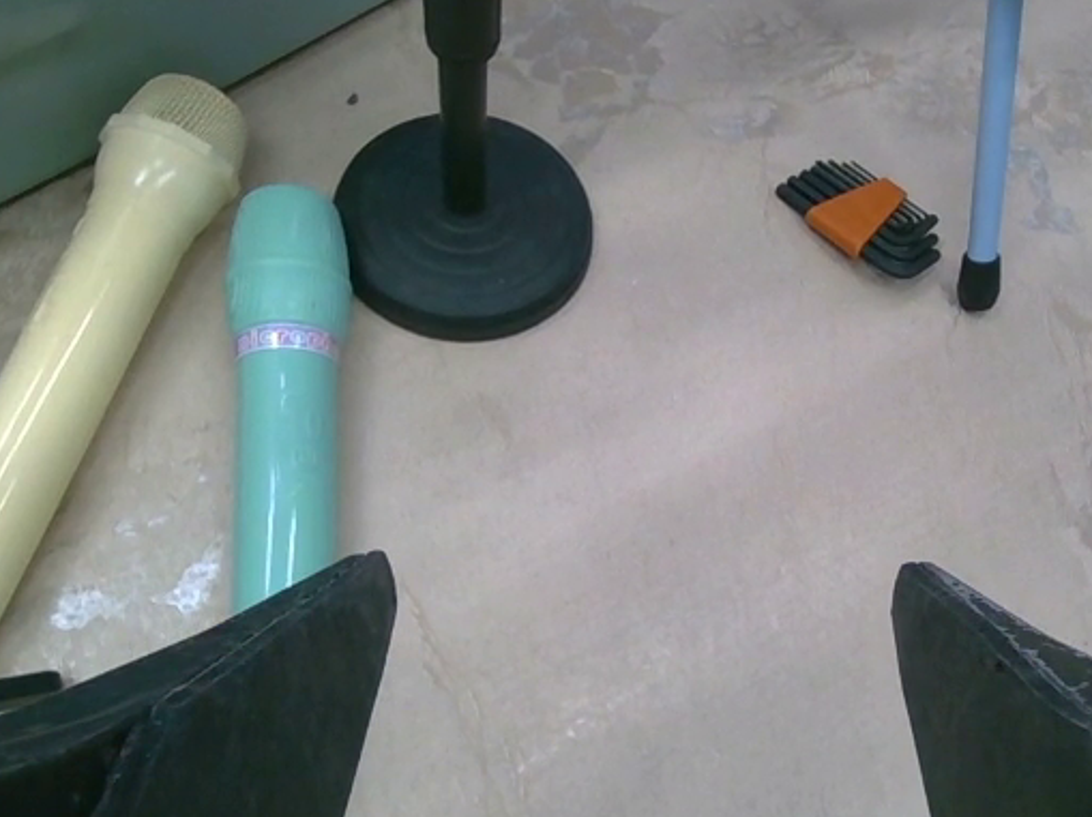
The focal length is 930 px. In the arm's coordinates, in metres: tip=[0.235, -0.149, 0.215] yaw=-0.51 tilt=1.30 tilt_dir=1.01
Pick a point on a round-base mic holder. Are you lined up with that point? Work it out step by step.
Round-base mic holder: pixel (477, 273)
Going straight down, the gripper lands at: (560, 741)
Offset right in the picture ≈ -0.046 m
Offset up in the picture ≈ 0.179 m
Picture right, in the arm's axes = (cos(yaw), sin(yaw)) = (cos(-0.51), sin(-0.51)) = (0.873, -0.488)
Picture up, in the arm's axes = (-sin(yaw), cos(yaw)) = (0.488, 0.873)
Move = offset right × picture right + offset up × picture up = -0.046 × (0.873, -0.488) + 0.179 × (0.488, 0.873) = (0.047, 0.179) m
New position = tip + move = (0.235, -0.149) + (0.047, 0.179) = (0.282, 0.030) m
Length of the move = √(0.047² + 0.179²) = 0.185 m
Lined up (within 0.02 m)? 0.185 ≥ 0.02, so no
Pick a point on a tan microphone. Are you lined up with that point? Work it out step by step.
Tan microphone: pixel (172, 138)
Going straight down, the gripper lands at: (560, 741)
Offset right in the picture ≈ -0.160 m
Offset up in the picture ≈ 0.203 m
Picture right, in the arm's axes = (cos(yaw), sin(yaw)) = (cos(-0.51), sin(-0.51)) = (0.873, -0.488)
Picture up, in the arm's axes = (-sin(yaw), cos(yaw)) = (0.488, 0.873)
Move = offset right × picture right + offset up × picture up = -0.160 × (0.873, -0.488) + 0.203 × (0.488, 0.873) = (-0.041, 0.255) m
New position = tip + move = (0.235, -0.149) + (-0.041, 0.255) = (0.194, 0.106) m
Length of the move = √((-0.041)² + 0.255²) = 0.258 m
Lined up (within 0.02 m)? 0.258 ≥ 0.02, so no
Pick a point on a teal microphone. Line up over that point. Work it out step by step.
Teal microphone: pixel (286, 256)
Going straight down, the gripper lands at: (560, 741)
Offset right in the picture ≈ -0.113 m
Offset up in the picture ≈ 0.160 m
Picture right, in the arm's axes = (cos(yaw), sin(yaw)) = (cos(-0.51), sin(-0.51)) = (0.873, -0.488)
Picture up, in the arm's axes = (-sin(yaw), cos(yaw)) = (0.488, 0.873)
Move = offset right × picture right + offset up × picture up = -0.113 × (0.873, -0.488) + 0.160 × (0.488, 0.873) = (-0.021, 0.195) m
New position = tip + move = (0.235, -0.149) + (-0.021, 0.195) = (0.214, 0.046) m
Length of the move = √((-0.021)² + 0.195²) = 0.196 m
Already lined up (within 0.02 m)? 0.196 ≥ 0.02, so no
